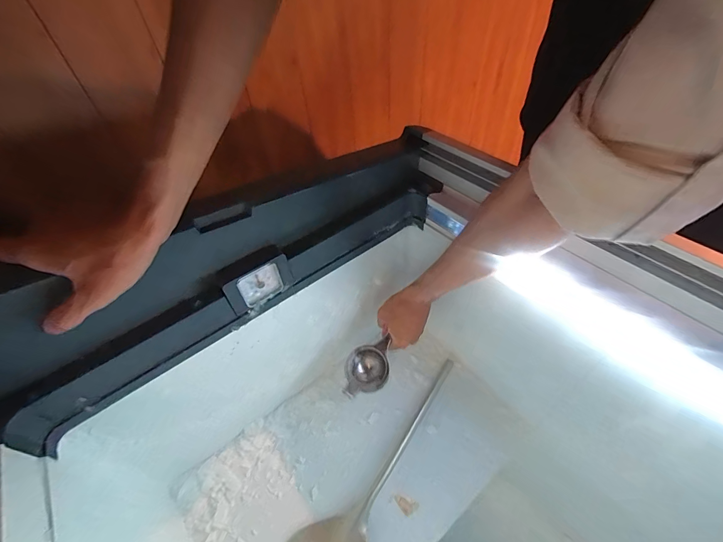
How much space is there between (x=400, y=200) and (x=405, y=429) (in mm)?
365

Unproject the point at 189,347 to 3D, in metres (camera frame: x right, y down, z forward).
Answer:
(-0.198, 0.088, 0.383)

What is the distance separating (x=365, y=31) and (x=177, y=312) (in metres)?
0.558

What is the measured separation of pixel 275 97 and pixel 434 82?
0.399 m

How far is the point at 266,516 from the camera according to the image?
48.4cm

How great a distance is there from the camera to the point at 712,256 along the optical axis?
39.4 cm

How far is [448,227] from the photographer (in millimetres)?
481

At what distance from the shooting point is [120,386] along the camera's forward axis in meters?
0.352

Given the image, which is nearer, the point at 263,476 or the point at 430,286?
the point at 430,286

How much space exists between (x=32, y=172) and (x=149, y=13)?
240 millimetres

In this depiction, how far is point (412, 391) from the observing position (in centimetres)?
58.9

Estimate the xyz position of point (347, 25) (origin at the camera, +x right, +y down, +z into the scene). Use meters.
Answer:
(-0.024, -0.415, 0.561)

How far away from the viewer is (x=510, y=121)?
101.7 centimetres

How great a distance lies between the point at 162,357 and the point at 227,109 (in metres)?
0.270

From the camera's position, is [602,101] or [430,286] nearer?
[602,101]

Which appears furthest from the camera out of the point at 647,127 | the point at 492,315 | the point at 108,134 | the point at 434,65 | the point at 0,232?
the point at 434,65

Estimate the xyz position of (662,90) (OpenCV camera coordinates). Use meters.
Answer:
(0.148, -0.089, 0.164)

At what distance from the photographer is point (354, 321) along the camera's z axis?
586 millimetres

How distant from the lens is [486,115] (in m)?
0.939

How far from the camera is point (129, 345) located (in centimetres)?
34.2

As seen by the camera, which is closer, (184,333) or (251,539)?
(184,333)

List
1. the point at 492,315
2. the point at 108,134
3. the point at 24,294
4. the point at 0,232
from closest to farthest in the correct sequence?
the point at 24,294, the point at 0,232, the point at 108,134, the point at 492,315

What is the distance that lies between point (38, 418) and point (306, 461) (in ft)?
1.139
